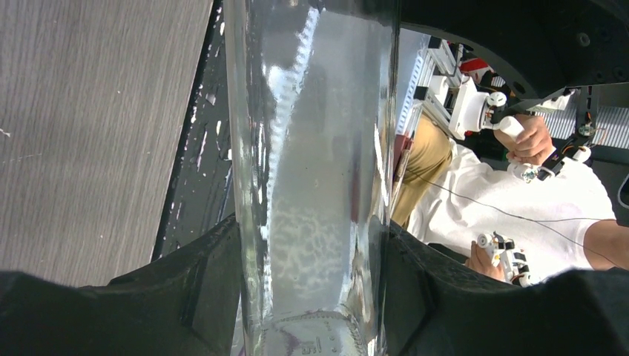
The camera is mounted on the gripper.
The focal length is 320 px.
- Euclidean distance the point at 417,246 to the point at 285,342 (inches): 2.3
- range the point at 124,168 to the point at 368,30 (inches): 9.2
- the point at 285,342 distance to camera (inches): 4.5
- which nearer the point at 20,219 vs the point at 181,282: point at 181,282
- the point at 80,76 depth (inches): 8.5
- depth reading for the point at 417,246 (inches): 3.9
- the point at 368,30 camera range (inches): 3.9
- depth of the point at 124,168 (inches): 10.1
